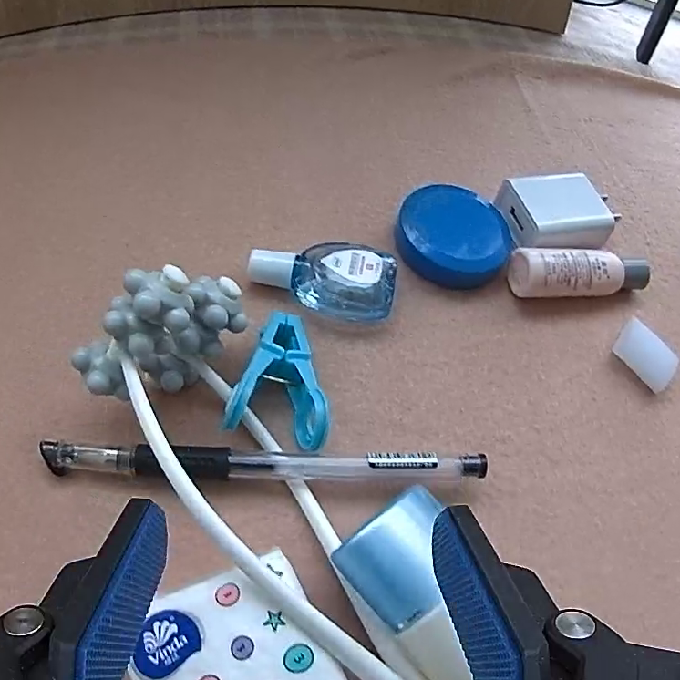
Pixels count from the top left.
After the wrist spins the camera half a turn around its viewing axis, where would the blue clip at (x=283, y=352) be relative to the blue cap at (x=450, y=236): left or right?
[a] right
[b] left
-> [a] right
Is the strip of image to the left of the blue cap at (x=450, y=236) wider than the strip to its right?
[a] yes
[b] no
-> [a] yes
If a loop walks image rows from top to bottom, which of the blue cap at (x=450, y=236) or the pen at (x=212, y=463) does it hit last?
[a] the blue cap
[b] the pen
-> [b] the pen
